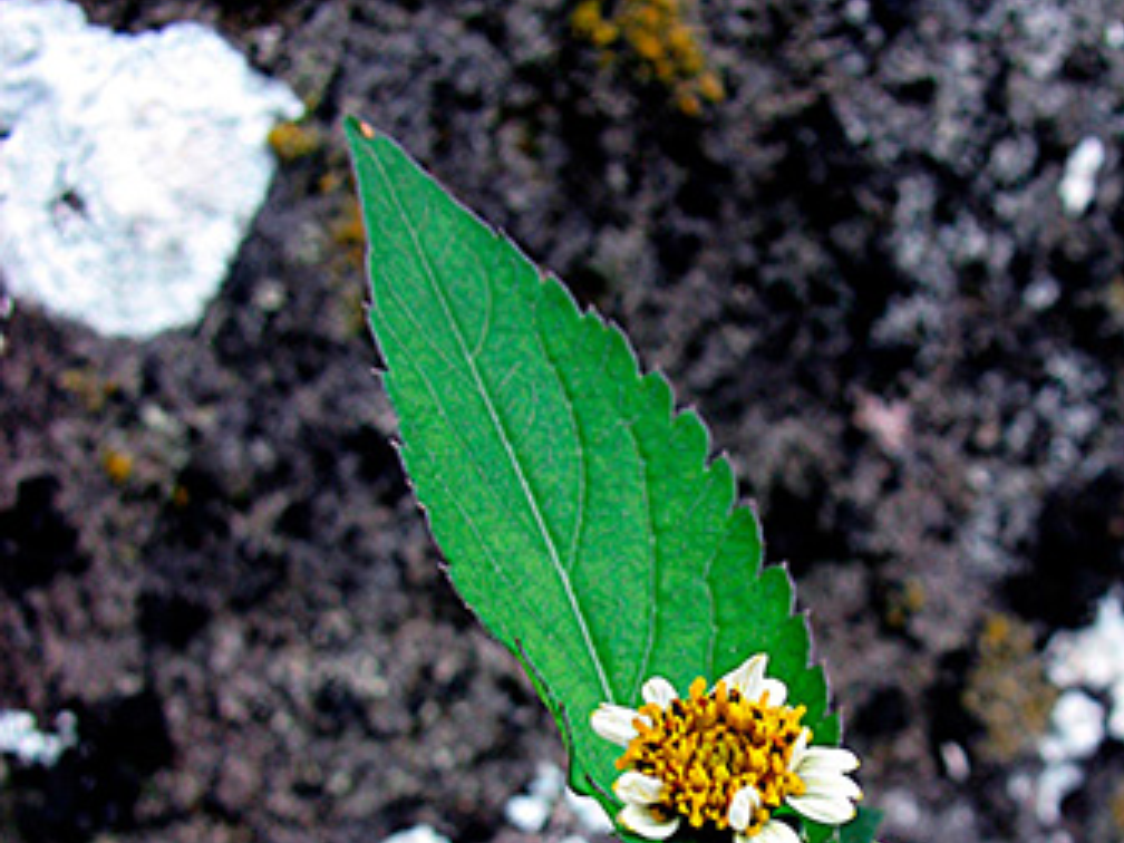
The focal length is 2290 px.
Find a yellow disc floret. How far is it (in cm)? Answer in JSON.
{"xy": [727, 764], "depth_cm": 11.1}
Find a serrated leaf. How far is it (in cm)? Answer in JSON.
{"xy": [563, 473], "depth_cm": 12.7}
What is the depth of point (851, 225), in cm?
16.8
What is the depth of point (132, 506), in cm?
15.9
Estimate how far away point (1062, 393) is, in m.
0.174
